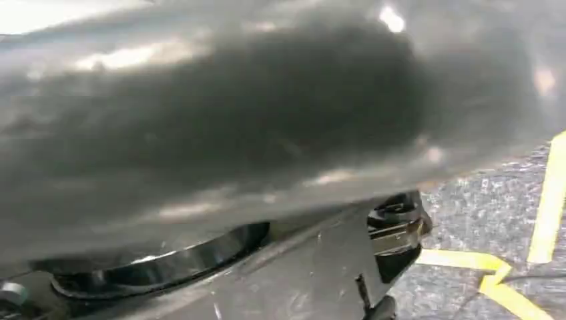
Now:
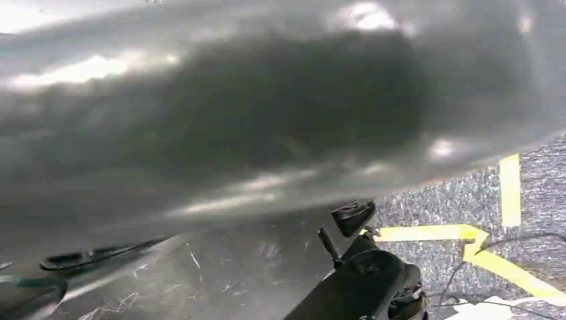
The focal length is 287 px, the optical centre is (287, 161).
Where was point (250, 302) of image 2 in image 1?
out of view
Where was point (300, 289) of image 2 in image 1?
out of view
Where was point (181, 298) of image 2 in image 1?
out of view
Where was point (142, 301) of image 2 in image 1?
out of view
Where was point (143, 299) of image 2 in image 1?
out of view
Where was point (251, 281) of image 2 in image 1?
out of view
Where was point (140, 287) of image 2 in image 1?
out of view
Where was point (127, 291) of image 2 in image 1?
out of view
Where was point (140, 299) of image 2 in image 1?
out of view
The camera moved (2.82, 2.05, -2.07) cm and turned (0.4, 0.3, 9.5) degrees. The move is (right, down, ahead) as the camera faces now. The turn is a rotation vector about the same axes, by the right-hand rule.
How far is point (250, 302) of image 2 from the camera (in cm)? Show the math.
In image 1: out of view, so can't triangulate
Depth by eye ≈ 16.4 cm
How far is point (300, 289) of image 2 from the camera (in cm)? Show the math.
In image 1: out of view, so can't triangulate
Depth by eye ≈ 19.0 cm
